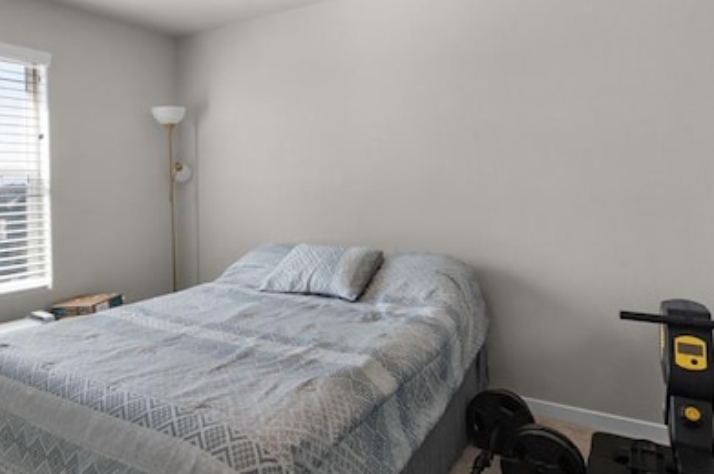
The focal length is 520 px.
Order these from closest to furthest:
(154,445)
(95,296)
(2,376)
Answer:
(154,445) < (2,376) < (95,296)

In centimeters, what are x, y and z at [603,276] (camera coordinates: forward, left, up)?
(277, -121, -18)

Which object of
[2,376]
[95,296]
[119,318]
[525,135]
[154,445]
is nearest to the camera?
[154,445]

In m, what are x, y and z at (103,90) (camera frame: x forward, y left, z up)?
(3.43, 1.82, 1.05)

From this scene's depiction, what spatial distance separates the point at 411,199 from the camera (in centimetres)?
321

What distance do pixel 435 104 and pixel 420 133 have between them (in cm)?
19

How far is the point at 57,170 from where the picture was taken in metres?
3.19

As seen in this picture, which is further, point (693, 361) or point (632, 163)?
point (632, 163)

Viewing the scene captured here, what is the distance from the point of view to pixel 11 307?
9.86 feet

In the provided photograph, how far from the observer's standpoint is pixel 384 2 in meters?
3.14

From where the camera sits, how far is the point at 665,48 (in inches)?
99.8

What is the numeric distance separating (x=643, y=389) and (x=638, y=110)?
134 cm

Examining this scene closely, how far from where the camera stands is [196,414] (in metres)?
1.44

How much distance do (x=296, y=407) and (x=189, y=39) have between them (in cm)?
343

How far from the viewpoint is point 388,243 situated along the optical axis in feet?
10.8

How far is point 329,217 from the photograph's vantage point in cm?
349

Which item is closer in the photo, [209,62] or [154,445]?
[154,445]

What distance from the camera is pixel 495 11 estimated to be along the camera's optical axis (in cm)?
286

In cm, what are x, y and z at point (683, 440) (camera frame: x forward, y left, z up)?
(207, -114, -70)

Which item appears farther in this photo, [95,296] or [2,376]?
[95,296]

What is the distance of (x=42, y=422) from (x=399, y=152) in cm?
232

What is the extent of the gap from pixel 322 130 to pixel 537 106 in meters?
1.35

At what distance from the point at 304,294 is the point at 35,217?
1.85 meters
